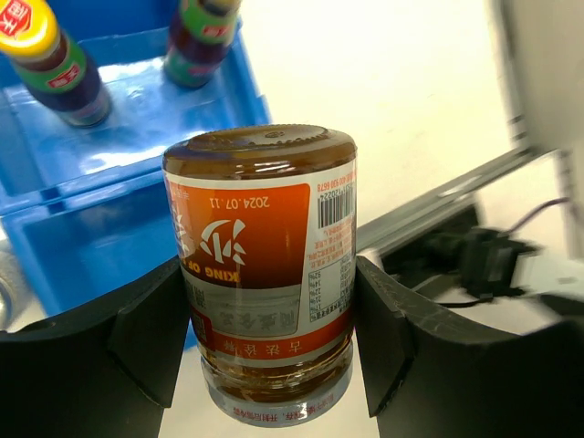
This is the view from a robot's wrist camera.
1. Give me the range from the camera to the brown jar at (260, 228).
Approximately 9 centimetres
2. Tell me the distance from the viewpoint to the spot at (433, 267).
Approximately 52 centimetres
3. Work out how far the spot at (54, 175) is from the brown jar at (260, 228).
Approximately 34 centimetres
4. Estimate the camera's range to the spot at (274, 19).
Approximately 41 centimetres
5. Is the spot at (137, 112) less than 80 centimetres out from the lens? Return a boolean.
True
6. distance camera the spot at (445, 182)
Approximately 54 centimetres
